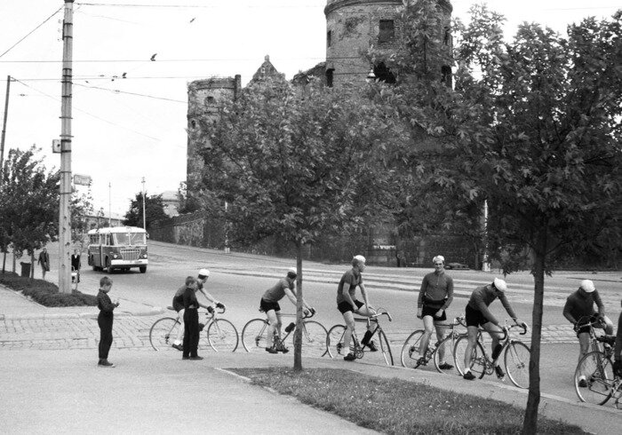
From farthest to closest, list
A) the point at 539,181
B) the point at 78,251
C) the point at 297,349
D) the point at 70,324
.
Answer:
1. the point at 78,251
2. the point at 70,324
3. the point at 297,349
4. the point at 539,181

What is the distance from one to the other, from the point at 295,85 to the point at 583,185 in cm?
645

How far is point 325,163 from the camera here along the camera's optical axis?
12.7 metres

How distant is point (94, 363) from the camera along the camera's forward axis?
43.4 ft

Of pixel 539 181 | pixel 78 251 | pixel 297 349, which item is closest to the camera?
pixel 539 181

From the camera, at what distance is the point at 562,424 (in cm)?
852

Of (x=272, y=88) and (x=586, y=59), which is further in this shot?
(x=272, y=88)

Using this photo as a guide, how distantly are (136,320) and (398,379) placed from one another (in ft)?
34.0

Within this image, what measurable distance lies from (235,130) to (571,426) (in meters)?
6.99

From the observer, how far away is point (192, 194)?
1359 centimetres

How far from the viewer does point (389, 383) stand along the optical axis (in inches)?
433

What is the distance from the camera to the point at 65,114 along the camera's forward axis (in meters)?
24.0

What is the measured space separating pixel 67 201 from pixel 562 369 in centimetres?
1508

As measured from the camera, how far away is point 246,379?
11.4m

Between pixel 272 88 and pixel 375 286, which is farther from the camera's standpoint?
pixel 375 286

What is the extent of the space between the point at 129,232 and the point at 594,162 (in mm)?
40724

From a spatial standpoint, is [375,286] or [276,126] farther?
[375,286]

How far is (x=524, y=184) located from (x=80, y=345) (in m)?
10.8

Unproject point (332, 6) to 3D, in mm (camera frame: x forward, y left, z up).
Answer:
(68000, -1783, 17284)

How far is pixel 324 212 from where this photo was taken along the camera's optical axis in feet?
41.0

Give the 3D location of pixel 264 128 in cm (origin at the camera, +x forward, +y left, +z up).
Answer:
(1282, 72, 138)

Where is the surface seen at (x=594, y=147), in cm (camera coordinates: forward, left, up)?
(798, -273, 67)

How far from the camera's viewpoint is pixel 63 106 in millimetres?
24062
